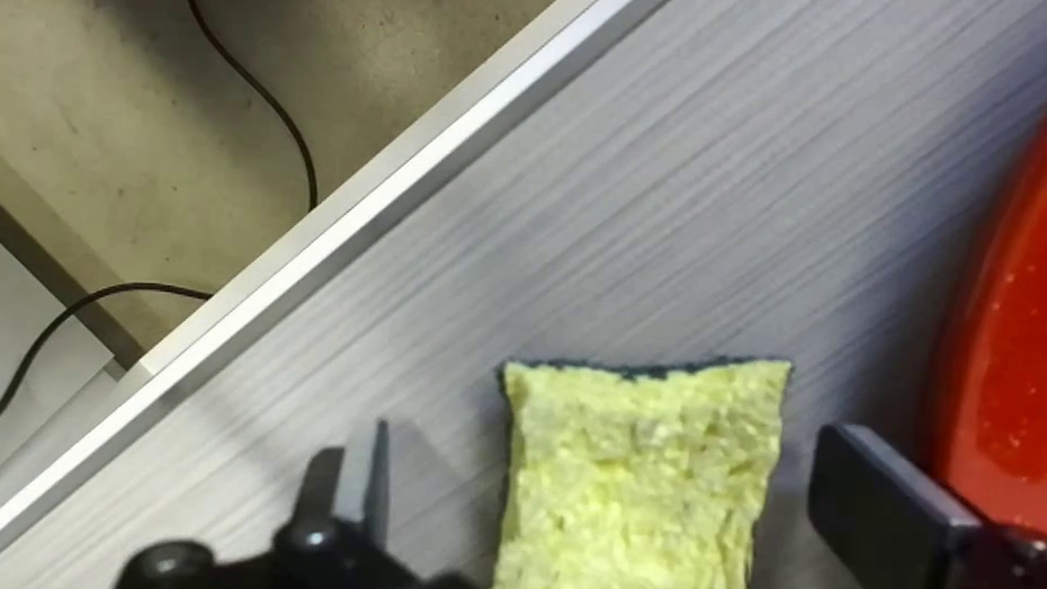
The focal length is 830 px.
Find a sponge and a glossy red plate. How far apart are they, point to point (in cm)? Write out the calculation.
Sponge: pixel (644, 447), depth ≈ 15.0 cm
Glossy red plate: pixel (1044, 427), depth ≈ 14.6 cm
Difference in the image plane ≈ 7.0 cm
Depth difference = 15.0 - 14.6 = 0.4 cm
Total distance = √(difference in the image plane² + depth difference²) = √(7.0² + 0.4²) = 7.0 cm
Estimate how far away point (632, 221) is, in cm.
15.2
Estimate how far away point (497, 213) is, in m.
0.151
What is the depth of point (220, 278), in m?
1.095
